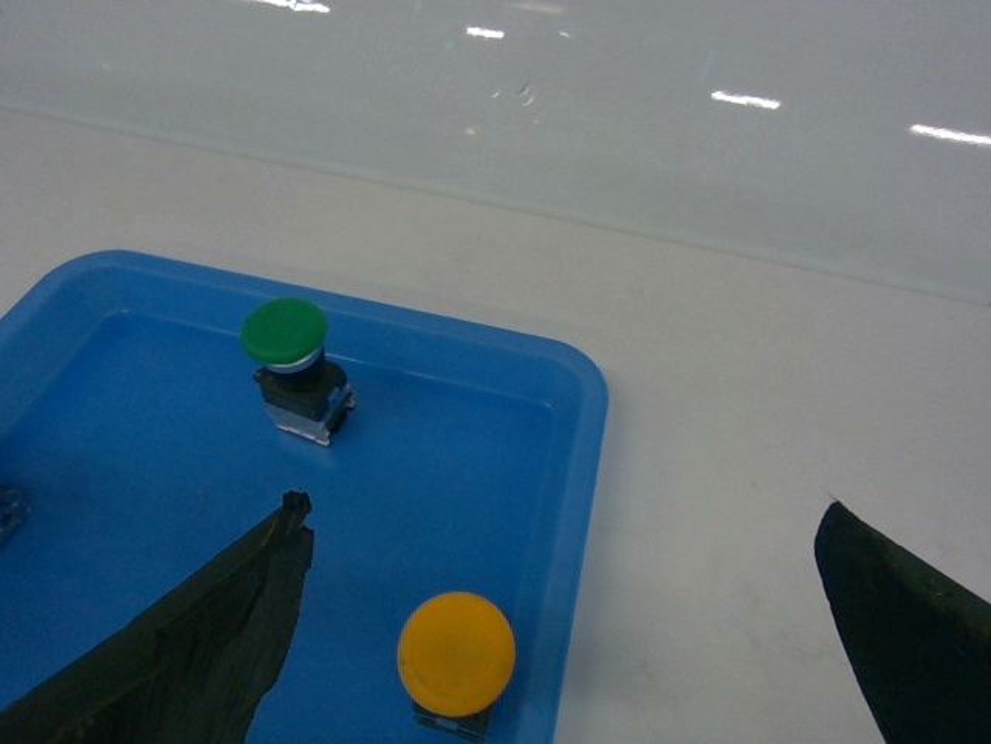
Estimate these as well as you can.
Operator: A mislabeled point sits on the yellow button at (x=454, y=651) although it was supposed to mark the green button at (x=285, y=330). Is the mistake an offset to the left or right?
Robot: Right.
Operator: Which way do you tap the green button at (x=285, y=330), left or right in this view, to close the gap between it and the yellow button at (x=454, y=651)?
Robot: Right.
